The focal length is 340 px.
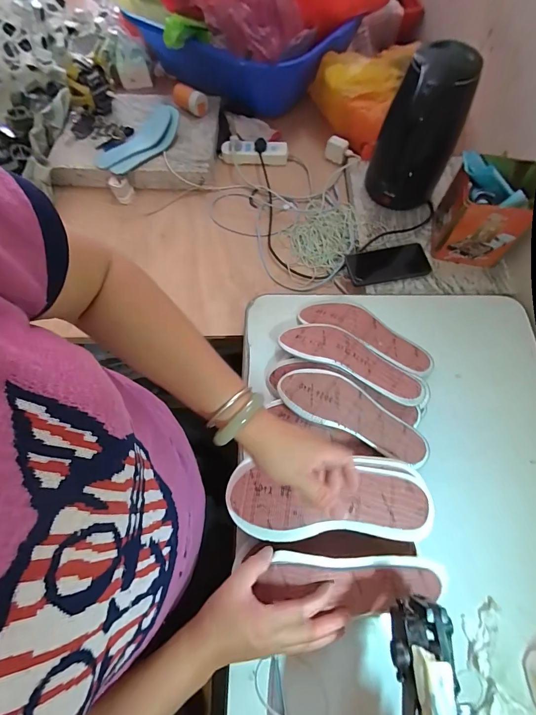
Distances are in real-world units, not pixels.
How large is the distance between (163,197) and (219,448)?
634 millimetres

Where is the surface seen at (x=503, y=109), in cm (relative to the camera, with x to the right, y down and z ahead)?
(54.6, -57.4, 77.6)

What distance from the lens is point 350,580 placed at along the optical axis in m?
0.382

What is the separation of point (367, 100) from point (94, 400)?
3.043 feet

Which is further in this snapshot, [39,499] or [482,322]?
[482,322]

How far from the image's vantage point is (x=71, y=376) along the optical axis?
184mm

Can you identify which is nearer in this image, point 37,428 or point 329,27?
point 37,428

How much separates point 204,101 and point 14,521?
99.5cm

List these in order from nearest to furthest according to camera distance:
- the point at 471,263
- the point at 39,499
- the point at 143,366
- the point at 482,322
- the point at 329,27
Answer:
the point at 39,499
the point at 143,366
the point at 482,322
the point at 471,263
the point at 329,27

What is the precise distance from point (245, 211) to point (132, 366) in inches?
23.69

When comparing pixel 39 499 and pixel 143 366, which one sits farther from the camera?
pixel 143 366

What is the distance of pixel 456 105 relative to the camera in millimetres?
586

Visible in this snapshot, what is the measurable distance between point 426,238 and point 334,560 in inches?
26.36

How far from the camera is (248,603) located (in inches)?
13.88

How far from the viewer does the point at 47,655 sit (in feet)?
0.534

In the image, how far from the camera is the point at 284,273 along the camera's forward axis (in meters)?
0.739

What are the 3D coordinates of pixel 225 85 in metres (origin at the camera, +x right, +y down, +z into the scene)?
(-0.116, -0.750, 0.923)

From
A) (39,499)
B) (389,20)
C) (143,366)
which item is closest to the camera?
(39,499)

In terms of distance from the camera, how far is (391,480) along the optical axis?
1.438 ft

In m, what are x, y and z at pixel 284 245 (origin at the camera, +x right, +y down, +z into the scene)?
(0.038, -0.258, 0.771)

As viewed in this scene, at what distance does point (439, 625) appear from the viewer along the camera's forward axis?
31.5 centimetres

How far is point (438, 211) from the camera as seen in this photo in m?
0.729

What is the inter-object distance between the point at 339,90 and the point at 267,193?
295 mm
